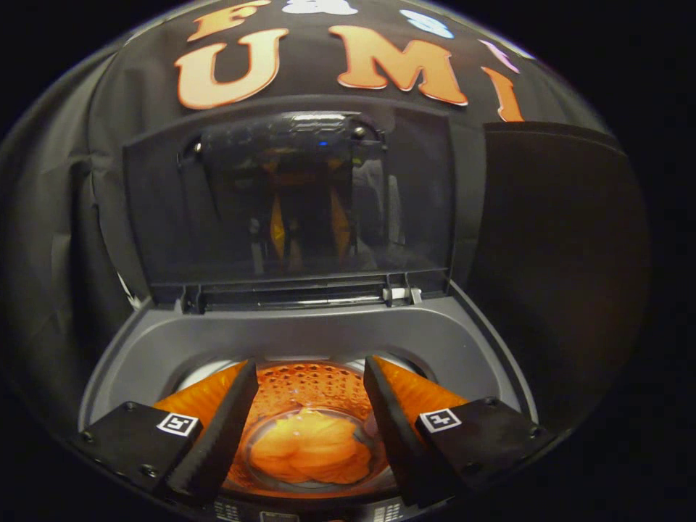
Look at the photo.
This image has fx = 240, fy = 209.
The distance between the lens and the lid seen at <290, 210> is 0.228 metres.
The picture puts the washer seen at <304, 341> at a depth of 0.238 metres.
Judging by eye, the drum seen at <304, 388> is 0.222 metres from the camera.
